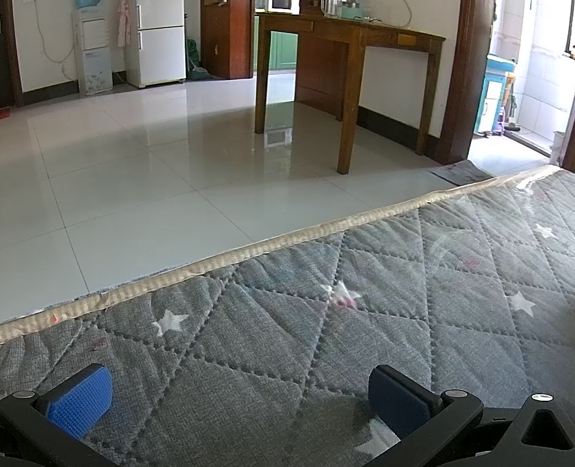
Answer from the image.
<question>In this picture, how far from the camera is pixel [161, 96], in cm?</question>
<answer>329.2 cm</answer>
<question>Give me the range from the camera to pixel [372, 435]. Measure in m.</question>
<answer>0.137 m</answer>
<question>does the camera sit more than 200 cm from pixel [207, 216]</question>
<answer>no</answer>
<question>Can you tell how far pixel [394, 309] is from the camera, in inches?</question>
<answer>7.9 in</answer>
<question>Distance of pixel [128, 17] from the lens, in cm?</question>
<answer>339.4 cm</answer>
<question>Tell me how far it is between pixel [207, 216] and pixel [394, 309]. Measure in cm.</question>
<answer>143.3 cm</answer>
